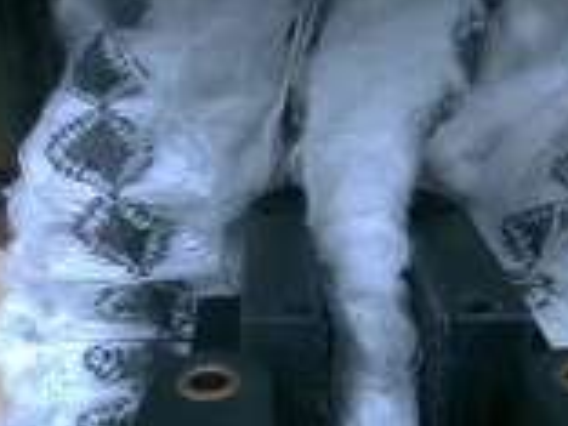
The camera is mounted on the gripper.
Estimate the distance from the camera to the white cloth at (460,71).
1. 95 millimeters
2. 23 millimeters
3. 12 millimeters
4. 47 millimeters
1.

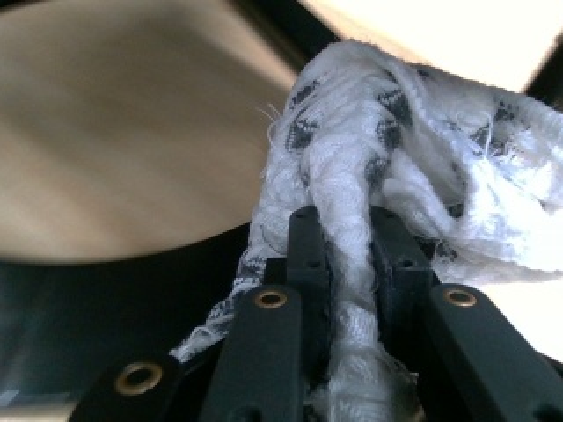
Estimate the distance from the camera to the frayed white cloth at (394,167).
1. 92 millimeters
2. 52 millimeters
1.

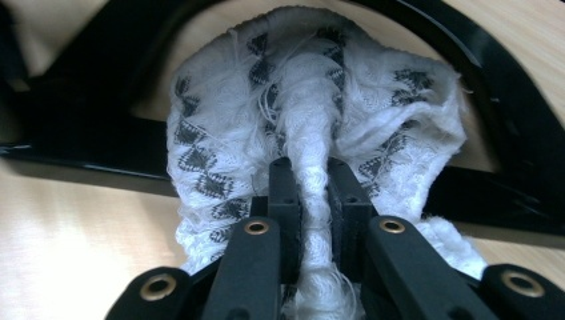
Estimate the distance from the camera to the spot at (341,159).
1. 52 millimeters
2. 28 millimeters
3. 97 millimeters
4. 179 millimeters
3.

